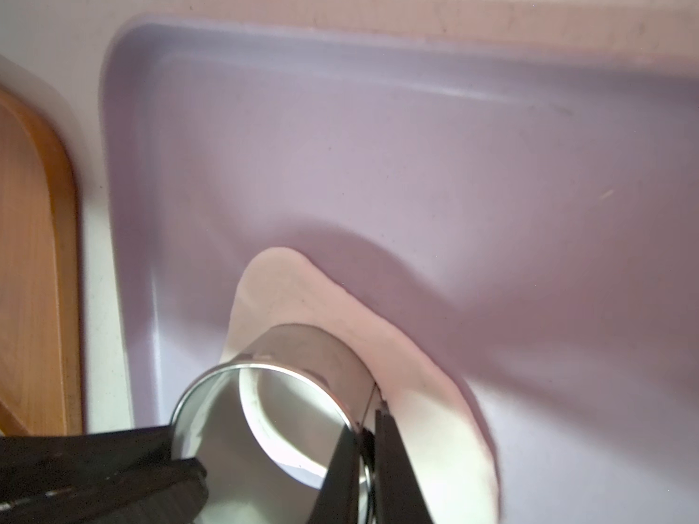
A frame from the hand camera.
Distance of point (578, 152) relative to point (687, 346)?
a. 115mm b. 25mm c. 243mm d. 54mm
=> d
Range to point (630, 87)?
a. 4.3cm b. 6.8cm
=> b
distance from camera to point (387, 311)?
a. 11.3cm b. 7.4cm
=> a
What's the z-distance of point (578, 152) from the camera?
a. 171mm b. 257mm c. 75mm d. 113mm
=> c
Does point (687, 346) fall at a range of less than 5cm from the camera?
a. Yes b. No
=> b
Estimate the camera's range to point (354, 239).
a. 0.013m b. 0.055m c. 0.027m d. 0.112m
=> d
